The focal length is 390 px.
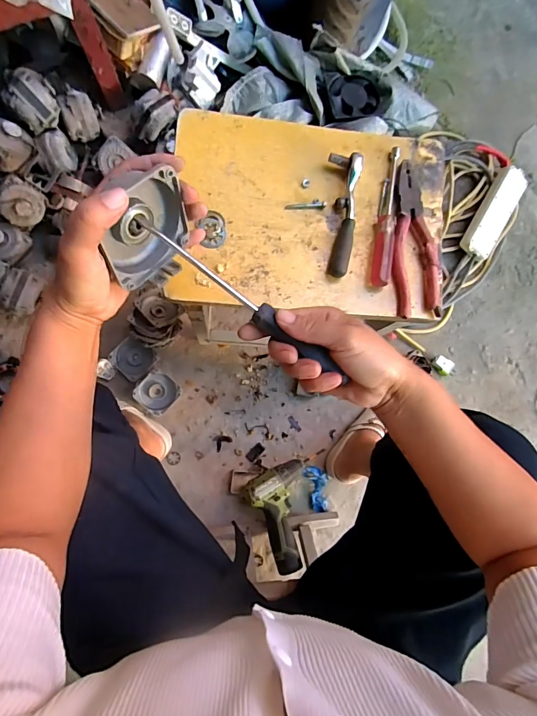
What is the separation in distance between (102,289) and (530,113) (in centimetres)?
127.0

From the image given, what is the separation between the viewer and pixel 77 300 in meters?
0.29

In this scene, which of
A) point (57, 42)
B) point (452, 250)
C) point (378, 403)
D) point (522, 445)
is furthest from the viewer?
point (452, 250)

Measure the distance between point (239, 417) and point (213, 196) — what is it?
52.8 cm

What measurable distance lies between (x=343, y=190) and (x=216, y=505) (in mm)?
671

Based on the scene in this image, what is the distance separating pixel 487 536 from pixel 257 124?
506 mm

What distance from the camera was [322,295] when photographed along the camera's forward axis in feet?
1.50

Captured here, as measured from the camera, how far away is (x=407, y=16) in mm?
1057

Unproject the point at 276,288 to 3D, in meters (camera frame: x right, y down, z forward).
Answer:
(0.010, -0.081, 0.452)

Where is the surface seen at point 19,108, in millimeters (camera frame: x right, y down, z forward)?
(-461, -462, 713)

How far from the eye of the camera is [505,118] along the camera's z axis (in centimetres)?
104.6

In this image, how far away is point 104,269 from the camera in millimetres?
292

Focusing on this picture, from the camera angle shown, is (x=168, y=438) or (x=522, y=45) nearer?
(x=168, y=438)

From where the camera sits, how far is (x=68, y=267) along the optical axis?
27.2 centimetres

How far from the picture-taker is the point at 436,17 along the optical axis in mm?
1041

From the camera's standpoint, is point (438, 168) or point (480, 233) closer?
point (438, 168)

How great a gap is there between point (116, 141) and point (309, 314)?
724mm

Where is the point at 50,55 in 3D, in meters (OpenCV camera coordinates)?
(-0.449, -0.622, 0.793)

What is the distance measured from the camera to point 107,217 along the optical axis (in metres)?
0.25

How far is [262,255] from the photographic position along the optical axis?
45.3cm

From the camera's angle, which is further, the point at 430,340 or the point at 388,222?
the point at 430,340

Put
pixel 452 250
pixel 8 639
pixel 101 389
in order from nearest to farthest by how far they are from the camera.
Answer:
1. pixel 8 639
2. pixel 101 389
3. pixel 452 250

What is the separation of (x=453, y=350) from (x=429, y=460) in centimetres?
69.0
